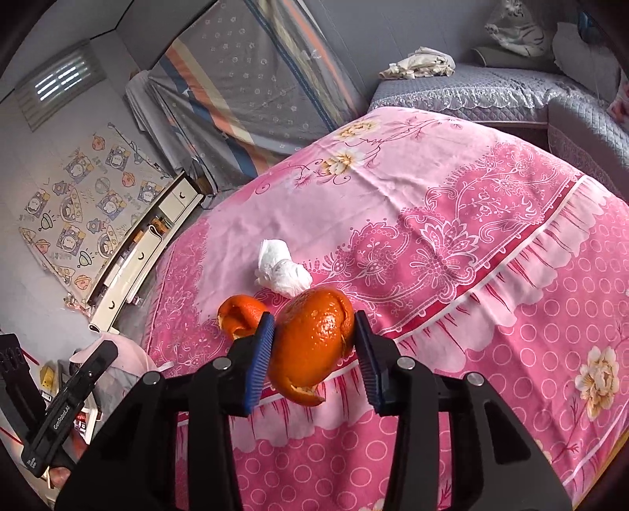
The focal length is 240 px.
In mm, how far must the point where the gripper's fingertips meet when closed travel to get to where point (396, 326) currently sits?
83

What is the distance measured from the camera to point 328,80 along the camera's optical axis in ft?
4.24

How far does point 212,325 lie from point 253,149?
1935 mm

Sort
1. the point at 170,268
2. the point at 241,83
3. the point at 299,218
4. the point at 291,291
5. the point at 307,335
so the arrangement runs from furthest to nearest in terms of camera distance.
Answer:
1. the point at 241,83
2. the point at 170,268
3. the point at 299,218
4. the point at 291,291
5. the point at 307,335

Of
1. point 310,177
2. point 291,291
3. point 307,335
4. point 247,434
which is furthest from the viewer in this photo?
point 310,177

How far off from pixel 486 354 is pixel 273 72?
183.3 cm

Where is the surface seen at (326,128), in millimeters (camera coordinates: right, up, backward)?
(87, 916, -1580)

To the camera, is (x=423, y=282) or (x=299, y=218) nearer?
(x=423, y=282)

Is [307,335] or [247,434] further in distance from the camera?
[247,434]

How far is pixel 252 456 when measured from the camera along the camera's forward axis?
0.14 meters

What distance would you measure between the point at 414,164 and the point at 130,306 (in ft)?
8.53

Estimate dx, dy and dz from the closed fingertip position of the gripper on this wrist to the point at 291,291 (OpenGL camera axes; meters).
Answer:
(-0.023, 0.000, -0.108)

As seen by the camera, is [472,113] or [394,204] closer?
[394,204]

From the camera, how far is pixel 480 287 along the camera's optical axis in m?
0.16

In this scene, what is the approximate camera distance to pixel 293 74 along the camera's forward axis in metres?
1.30

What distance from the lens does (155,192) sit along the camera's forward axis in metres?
2.15

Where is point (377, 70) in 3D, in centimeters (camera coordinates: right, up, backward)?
(50.0, 147.7, -146.1)

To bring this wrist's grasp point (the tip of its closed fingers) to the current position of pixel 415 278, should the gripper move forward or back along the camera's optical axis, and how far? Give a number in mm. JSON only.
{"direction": "forward", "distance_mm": 67}

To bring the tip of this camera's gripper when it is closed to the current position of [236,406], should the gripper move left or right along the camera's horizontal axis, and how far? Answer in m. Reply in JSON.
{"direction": "left", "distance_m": 0.025}

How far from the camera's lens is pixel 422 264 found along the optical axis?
20.2cm

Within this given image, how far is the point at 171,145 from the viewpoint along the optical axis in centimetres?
209.2

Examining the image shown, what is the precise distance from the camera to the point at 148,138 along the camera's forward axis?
2.05 metres

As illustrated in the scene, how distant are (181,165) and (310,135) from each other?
161.5 centimetres

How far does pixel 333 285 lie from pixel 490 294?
0.15m

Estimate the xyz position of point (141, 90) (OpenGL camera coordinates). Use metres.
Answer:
(-1.844, 1.763, -1.607)

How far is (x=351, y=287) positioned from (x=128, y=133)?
9.743 feet

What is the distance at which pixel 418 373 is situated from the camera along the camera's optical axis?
7.0cm
